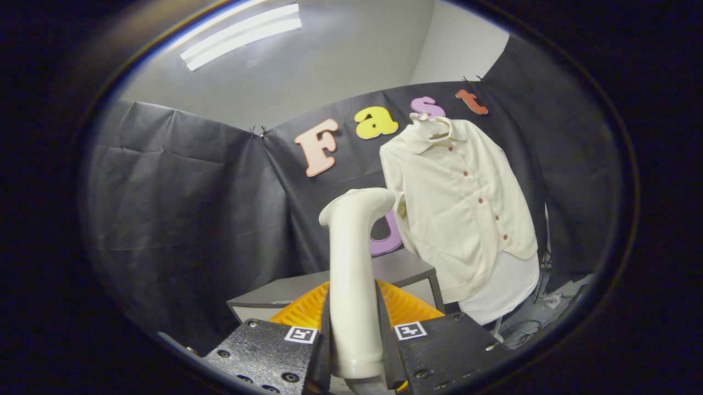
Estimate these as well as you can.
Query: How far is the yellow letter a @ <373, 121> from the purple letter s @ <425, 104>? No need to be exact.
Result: 388 mm
